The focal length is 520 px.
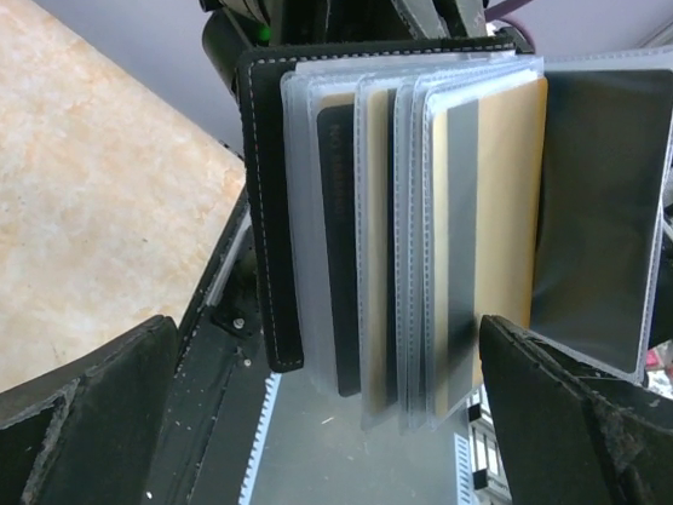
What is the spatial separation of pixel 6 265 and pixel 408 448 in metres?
0.572

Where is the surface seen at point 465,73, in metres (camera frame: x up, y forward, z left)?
(0.043, 0.127, -0.031)

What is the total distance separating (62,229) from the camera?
0.579 meters

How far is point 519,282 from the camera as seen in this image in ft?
0.522

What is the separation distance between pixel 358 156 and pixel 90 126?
68.3 centimetres

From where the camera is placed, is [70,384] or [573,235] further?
[573,235]

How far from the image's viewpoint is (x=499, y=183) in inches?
5.52

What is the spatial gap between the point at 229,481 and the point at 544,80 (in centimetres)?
51.7

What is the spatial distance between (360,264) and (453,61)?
0.219 ft

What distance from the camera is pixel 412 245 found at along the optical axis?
12.8 centimetres

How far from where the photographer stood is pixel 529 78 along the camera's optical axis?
13.9 cm

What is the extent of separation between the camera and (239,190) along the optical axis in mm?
841

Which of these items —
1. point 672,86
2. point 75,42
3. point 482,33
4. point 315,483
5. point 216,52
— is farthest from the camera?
point 75,42

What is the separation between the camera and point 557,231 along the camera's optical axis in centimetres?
15.4

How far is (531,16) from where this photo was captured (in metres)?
0.762

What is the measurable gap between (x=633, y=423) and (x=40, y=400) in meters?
0.093

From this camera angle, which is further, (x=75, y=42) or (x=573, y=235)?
(x=75, y=42)

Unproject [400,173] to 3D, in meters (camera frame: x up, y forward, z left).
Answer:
(0.018, 0.122, -0.015)

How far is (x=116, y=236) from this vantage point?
62.4 centimetres

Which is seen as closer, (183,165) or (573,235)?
(573,235)

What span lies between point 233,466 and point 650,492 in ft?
1.784

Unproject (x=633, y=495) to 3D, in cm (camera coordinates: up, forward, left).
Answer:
(-3.4, 7.3, -4.2)

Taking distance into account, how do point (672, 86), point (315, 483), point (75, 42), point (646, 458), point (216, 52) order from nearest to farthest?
point (646, 458) < point (672, 86) < point (216, 52) < point (315, 483) < point (75, 42)
